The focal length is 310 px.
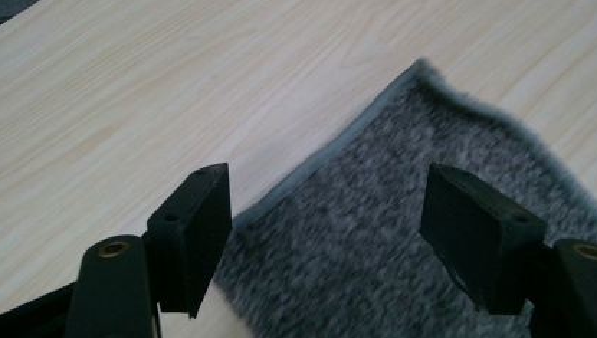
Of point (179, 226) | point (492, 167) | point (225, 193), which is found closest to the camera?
point (179, 226)

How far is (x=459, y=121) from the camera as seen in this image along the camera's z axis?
147mm

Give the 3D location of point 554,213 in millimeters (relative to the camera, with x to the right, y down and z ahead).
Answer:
(99, 17, 118)

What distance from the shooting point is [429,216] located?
0.098 meters

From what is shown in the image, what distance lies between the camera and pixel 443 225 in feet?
0.292

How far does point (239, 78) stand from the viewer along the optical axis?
166 millimetres

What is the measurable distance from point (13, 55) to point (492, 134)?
26.9 cm

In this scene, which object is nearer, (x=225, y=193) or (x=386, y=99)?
(x=225, y=193)

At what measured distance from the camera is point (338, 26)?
0.171 meters

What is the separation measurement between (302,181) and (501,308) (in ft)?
0.298

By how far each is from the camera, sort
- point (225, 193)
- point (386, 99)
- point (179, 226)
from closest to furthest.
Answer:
point (179, 226)
point (225, 193)
point (386, 99)

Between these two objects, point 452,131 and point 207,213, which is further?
point 452,131

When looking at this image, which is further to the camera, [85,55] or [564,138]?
[85,55]

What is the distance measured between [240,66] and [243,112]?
2.8cm

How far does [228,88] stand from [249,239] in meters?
0.083

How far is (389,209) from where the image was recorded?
0.136 metres

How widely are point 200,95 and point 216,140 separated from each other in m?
0.028

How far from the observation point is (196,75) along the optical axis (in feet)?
0.557

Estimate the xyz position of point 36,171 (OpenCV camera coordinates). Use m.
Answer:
(-0.134, 0.001, 0.160)

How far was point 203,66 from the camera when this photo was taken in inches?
6.74

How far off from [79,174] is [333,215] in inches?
5.05

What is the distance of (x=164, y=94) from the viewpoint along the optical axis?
16.8cm

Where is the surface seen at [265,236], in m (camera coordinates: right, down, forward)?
(-0.013, 0.027, 0.126)
